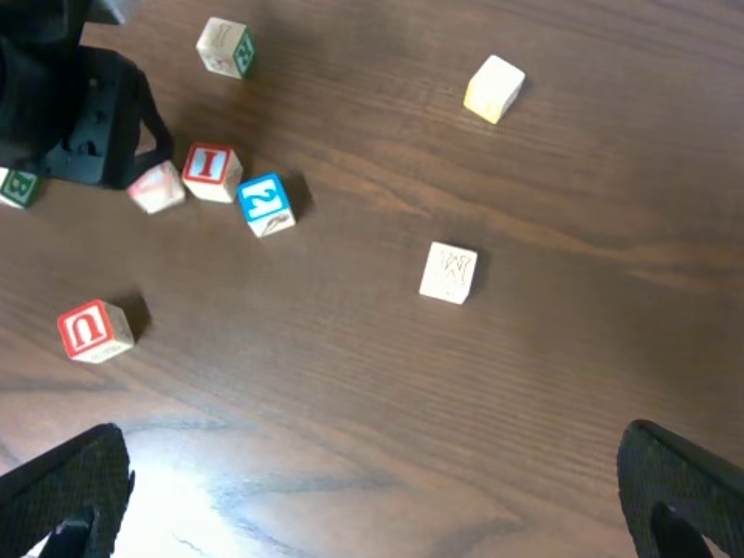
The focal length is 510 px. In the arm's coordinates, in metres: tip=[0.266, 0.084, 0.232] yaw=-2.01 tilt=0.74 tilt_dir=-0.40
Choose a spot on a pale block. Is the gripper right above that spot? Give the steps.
Pale block: pixel (448, 278)
Going straight down, the gripper lands at: (379, 444)
Offset right in the image ≈ 0.045 m
Offset up in the image ≈ 0.103 m
Image right, in the arm's axes = (cos(yaw), sin(yaw)) = (cos(-2.01), sin(-2.01)) = (-0.425, -0.905)
Image up, in the arm's axes = (-sin(yaw), cos(yaw)) = (0.905, -0.425)
Move = offset right × image right + offset up × image up = 0.045 × (-0.425, -0.905) + 0.103 × (0.905, -0.425) = (0.074, -0.084) m
Target = tip + move = (0.266, 0.084) + (0.074, -0.084) = (0.340, 0.000) m
Distance to move = √(0.074² + (-0.084)²) = 0.112 m
Lined up (within 0.02 m)? 0.112 ≥ 0.02, so no
